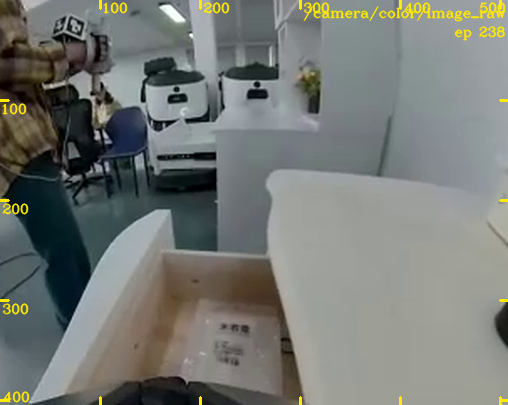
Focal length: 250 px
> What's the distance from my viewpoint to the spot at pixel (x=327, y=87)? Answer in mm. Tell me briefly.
Roughly 845 millimeters.
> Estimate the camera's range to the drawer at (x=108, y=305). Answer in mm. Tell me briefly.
Somewhere near 183 millimeters.
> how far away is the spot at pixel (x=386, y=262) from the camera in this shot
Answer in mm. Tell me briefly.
The depth is 226 millimeters.
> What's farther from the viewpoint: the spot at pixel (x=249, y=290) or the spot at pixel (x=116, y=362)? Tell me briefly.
The spot at pixel (x=249, y=290) is more distant.
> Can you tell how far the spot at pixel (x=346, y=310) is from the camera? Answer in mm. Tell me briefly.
I'd estimate 171 millimeters.
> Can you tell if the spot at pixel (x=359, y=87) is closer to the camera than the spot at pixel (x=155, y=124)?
Yes
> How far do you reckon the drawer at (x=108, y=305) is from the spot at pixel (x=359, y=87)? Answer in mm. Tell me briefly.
I get 936 millimeters.
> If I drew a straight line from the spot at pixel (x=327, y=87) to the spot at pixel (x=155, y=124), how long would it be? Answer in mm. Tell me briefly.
I'd say 1616 millimeters.
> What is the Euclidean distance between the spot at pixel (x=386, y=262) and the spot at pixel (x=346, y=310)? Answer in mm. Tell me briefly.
Best guess: 79 millimeters.
